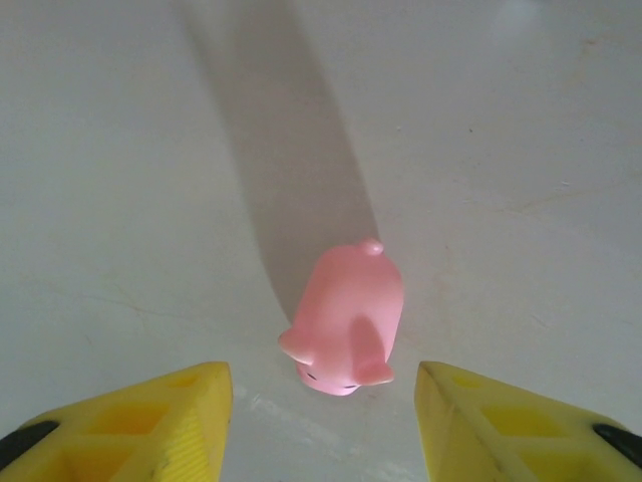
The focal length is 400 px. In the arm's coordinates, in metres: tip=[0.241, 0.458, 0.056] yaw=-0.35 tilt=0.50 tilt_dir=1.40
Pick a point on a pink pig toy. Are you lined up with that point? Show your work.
Pink pig toy: at (346, 310)
Spot straight below the gripper: (329, 366)
Error right in the picture ≈ 0.005 m
Error up in the picture ≈ 0.015 m
Picture right, in the arm's axes = (cos(yaw), sin(yaw)) = (cos(-0.35), sin(-0.35)) = (0.939, -0.343)
Picture up, in the arm's axes = (-sin(yaw), cos(yaw)) = (0.343, 0.939)
Move = error right · picture right + error up · picture up = 0.005 · (0.939, -0.343) + 0.015 · (0.343, 0.939) = (0.010, 0.012) m
Goal = tip + move = (0.241, 0.458) + (0.010, 0.012) = (0.251, 0.470) m
Length of the move = √(0.010² + 0.012²) = 0.016 m
Lined up (within 0.02 m)? 0.016 < 0.02, so yes
